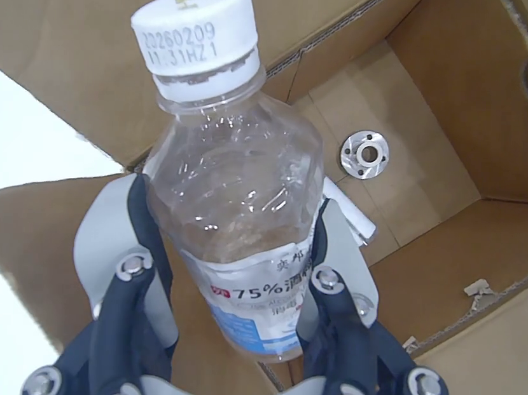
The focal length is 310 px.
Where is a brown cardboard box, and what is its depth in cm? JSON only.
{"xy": [499, 61], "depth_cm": 23.3}
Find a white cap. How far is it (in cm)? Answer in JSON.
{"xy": [203, 28], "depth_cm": 7.5}
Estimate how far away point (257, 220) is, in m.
0.095
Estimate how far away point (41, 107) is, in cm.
38.4
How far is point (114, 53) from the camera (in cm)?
16.9
